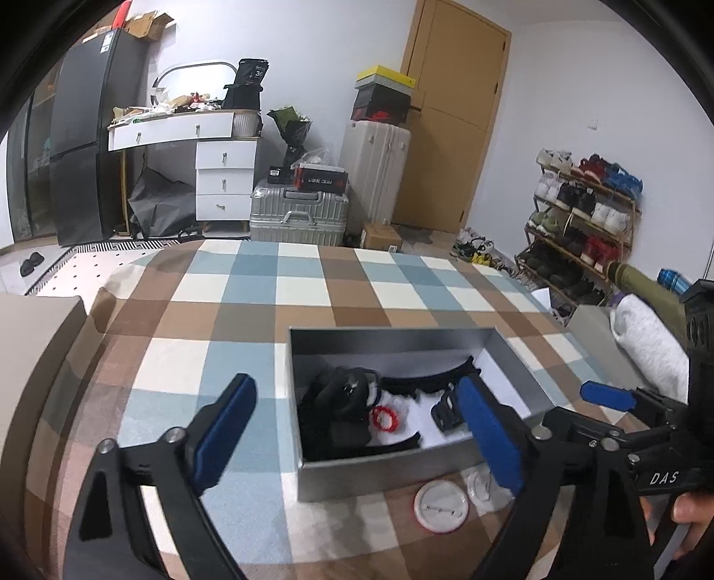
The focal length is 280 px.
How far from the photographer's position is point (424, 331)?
8.10 inches

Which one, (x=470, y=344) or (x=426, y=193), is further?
(x=426, y=193)

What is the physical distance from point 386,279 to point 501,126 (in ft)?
7.445

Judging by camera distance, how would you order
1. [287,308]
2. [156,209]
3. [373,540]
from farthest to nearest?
[156,209], [287,308], [373,540]

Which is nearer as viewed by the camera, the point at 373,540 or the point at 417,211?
the point at 373,540

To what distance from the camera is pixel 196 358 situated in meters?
0.208

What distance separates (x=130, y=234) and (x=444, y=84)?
8.016ft

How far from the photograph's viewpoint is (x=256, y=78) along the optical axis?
0.996 meters

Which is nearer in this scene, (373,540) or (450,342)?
(373,540)

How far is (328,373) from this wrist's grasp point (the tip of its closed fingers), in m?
0.071

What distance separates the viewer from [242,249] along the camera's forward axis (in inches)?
15.54

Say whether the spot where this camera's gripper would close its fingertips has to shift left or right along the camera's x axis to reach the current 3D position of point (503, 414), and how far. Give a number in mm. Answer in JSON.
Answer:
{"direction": "right", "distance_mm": 47}

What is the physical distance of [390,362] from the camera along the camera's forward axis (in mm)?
215

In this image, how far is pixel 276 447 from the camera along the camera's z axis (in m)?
0.164

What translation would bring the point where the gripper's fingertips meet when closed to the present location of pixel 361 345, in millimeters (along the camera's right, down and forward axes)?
(3, -5, 68)

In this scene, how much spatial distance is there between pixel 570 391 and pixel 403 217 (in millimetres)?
2052

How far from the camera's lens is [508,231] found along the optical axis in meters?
1.825

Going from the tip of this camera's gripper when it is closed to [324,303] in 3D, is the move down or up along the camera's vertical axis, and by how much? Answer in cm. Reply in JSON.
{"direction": "up", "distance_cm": 3.6}

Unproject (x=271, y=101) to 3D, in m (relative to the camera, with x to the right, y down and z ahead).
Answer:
(-0.554, -1.319, 1.353)

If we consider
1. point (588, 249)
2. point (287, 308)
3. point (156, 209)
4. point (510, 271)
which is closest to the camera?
point (287, 308)

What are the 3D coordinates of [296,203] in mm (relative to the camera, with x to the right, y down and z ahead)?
(-281, -473, 1205)

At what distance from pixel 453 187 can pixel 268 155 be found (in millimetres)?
1492

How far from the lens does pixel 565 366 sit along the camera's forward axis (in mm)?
303

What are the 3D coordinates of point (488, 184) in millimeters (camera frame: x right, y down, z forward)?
(1118, -1021, 1978)

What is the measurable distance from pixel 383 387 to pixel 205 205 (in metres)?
1.525

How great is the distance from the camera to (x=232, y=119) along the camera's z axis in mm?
1054

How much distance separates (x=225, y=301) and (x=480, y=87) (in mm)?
2476
